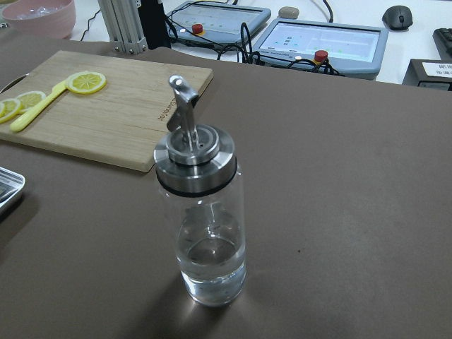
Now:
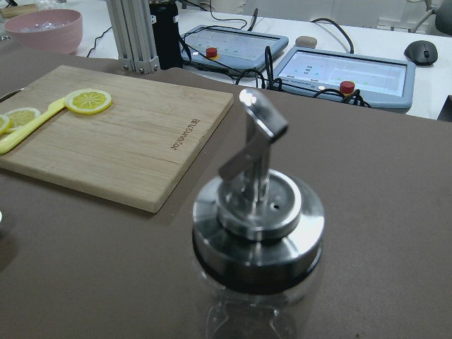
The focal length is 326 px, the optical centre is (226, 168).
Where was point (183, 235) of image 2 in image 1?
hidden
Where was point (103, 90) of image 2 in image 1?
[98, 72]
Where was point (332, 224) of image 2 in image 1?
[289, 173]
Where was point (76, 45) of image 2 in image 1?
[71, 28]
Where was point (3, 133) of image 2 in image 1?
[17, 114]
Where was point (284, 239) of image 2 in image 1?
[210, 162]
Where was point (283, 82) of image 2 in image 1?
[262, 55]
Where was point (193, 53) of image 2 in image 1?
[180, 30]
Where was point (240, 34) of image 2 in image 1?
[225, 9]
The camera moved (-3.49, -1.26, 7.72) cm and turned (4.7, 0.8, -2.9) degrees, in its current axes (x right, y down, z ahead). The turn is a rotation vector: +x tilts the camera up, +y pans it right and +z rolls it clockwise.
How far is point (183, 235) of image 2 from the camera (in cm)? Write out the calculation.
Same point in image 1: hidden, so can't triangulate
Estimated depth ≈ 31.9 cm
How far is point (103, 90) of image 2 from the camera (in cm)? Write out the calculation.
Same point in image 1: (98, 72)
Lens distortion: small
Corrected for the turn = (98, 72) rotated by (-4.7, -0.8, 2.9) degrees = (100, 94)
Disparity in y = 94 − 90 = 4 px, too small to triangulate
Estimated depth ≈ 50.9 cm
